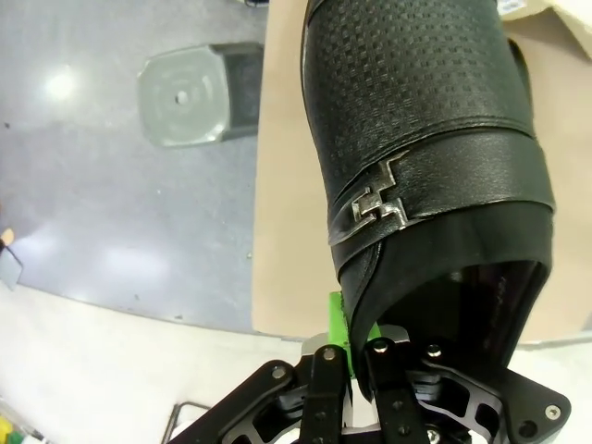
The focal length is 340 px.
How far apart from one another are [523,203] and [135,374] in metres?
2.363

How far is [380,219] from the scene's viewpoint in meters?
0.102

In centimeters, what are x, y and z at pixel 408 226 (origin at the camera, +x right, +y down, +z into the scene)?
(3.3, 0.0, 9.6)

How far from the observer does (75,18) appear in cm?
103.5

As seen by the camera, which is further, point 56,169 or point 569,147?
point 56,169

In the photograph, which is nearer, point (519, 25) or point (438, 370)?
point (438, 370)

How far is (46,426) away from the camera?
265.9 centimetres

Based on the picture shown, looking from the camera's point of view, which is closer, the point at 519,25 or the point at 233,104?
the point at 519,25

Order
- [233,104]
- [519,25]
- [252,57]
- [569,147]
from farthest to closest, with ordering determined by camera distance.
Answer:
[252,57] → [233,104] → [569,147] → [519,25]

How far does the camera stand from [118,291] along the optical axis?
162.3 centimetres

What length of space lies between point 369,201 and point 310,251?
0.982ft

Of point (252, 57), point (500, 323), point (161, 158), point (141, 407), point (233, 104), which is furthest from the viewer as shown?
point (141, 407)

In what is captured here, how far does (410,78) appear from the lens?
0.323ft

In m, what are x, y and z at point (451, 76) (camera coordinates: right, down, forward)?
(0.050, -0.049, 0.093)

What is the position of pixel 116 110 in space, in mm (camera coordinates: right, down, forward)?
(-772, -497, 1220)

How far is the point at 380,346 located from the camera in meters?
0.108

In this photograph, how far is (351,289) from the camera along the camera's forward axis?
114mm

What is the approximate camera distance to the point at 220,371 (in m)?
1.813

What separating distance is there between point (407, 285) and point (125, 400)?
8.882 feet

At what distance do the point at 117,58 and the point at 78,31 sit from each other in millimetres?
278

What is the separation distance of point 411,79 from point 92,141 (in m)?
1.564

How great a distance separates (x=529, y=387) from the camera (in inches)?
2.87

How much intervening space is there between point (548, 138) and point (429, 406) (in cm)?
39.3
